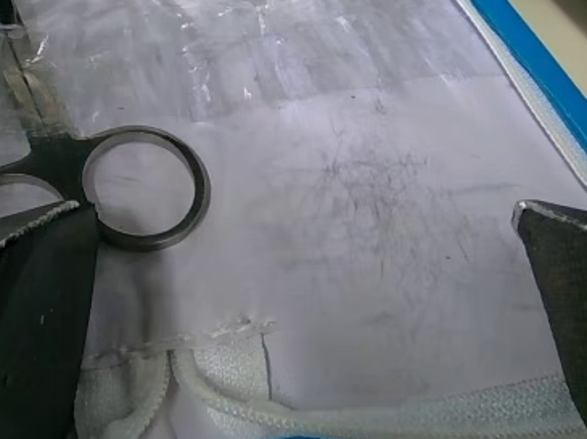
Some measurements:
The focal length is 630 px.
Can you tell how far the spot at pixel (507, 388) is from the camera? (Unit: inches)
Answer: 3.6 inches
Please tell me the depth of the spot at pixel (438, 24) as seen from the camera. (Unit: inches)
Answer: 5.5 inches
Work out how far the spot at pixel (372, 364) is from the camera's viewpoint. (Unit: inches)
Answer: 3.7 inches
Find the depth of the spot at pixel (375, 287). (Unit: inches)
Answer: 3.9 inches
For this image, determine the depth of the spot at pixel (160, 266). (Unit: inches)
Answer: 3.9 inches
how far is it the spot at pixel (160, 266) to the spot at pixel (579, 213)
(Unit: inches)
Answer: 2.5 inches
